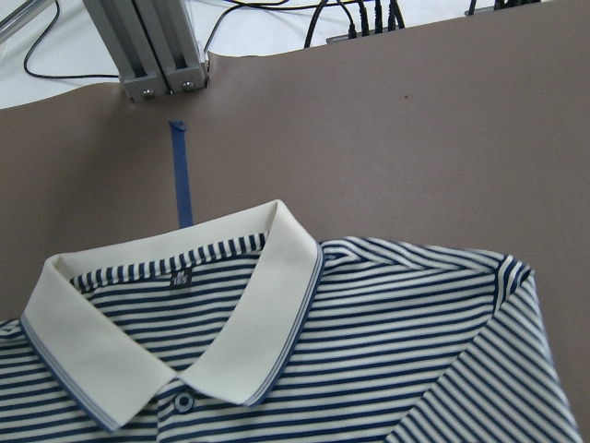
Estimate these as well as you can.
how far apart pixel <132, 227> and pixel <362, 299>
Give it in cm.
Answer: about 16.9 centimetres
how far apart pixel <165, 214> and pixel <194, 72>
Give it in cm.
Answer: about 11.8 centimetres
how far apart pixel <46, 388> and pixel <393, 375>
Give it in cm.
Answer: about 20.6 centimetres
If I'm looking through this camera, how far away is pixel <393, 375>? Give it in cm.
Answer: about 24.4 centimetres
